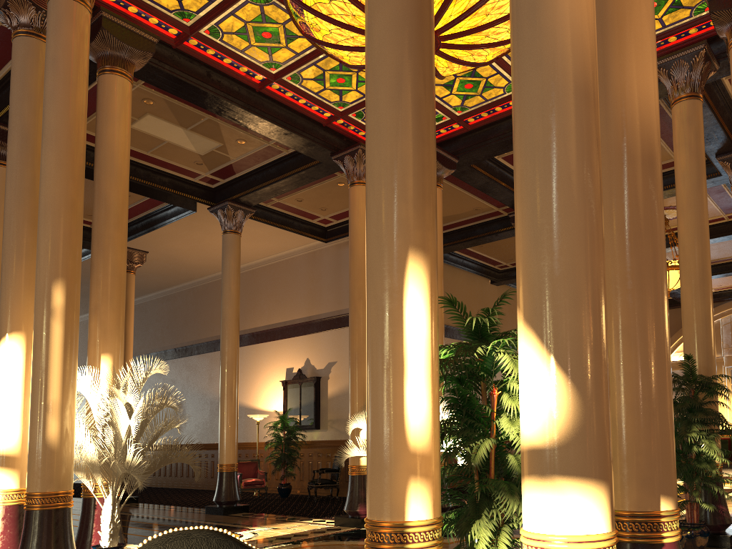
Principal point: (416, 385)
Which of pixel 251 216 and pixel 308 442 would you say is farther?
pixel 308 442

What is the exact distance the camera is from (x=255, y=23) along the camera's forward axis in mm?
7265

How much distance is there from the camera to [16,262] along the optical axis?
19.4ft

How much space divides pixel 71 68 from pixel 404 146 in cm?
440

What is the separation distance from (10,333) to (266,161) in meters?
6.18

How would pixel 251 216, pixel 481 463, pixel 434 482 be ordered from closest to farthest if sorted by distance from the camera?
pixel 434 482
pixel 481 463
pixel 251 216

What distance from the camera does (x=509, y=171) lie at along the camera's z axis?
1142 cm

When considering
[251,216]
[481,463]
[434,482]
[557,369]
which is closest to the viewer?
[557,369]

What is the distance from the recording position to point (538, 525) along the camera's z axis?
2.32 m

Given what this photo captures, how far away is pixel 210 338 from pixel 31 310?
12.6m

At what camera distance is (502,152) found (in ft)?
33.1

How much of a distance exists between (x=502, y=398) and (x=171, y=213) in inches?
450

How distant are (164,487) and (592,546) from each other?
63.1ft

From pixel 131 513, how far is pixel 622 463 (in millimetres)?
11277

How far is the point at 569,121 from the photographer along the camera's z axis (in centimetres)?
239

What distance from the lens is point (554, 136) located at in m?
2.39

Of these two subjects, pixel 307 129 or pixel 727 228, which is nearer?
pixel 307 129

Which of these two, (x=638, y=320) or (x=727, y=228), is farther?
(x=727, y=228)

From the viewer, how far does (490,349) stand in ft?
10.7

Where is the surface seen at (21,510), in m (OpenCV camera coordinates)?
(-3.64, 1.17, 5.77)

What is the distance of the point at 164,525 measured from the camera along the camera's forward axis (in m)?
10.1

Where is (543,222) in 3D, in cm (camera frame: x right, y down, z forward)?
(49, -62, 238)

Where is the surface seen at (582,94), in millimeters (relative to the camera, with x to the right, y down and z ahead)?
(638, -1134, 2420)
